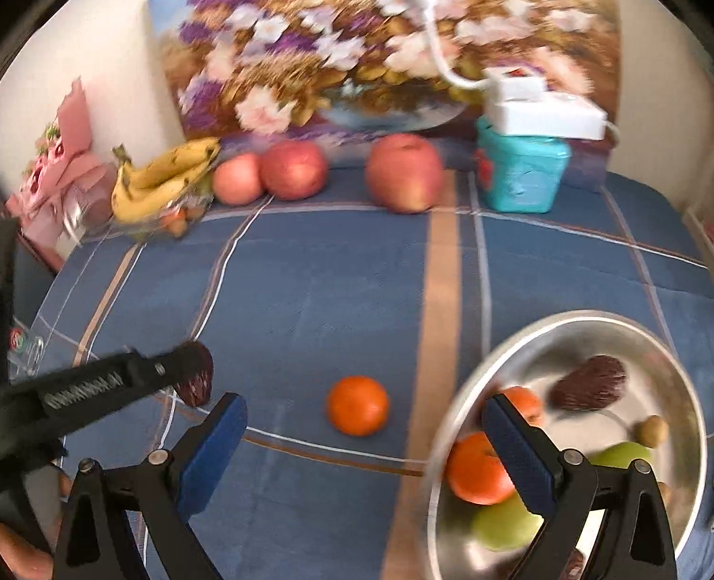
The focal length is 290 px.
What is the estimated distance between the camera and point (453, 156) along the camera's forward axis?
0.30 meters

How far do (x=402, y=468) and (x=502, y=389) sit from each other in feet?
0.25

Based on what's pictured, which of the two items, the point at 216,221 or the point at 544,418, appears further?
the point at 216,221

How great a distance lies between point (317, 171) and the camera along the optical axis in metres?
0.29

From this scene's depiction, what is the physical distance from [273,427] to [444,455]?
112 mm

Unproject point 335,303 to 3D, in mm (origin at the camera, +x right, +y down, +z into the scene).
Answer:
(-16, 10, 218)

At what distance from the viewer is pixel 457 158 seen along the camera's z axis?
300mm

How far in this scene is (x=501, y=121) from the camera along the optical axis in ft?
0.62

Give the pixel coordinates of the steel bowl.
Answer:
(685,382)

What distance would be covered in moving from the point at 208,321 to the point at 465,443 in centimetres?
22.3

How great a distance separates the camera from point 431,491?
111 millimetres

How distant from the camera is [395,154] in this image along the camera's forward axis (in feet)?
0.76

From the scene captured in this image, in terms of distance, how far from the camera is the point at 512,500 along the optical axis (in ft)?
0.32

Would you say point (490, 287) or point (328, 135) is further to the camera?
point (328, 135)

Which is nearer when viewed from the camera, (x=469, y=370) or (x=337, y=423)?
(x=337, y=423)

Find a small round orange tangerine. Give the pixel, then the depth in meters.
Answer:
(358, 405), 0.148 meters

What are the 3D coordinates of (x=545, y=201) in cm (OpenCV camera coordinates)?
(18.7, -9.2, 23.6)

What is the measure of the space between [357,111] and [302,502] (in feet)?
1.21

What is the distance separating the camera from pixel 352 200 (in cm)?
29.4
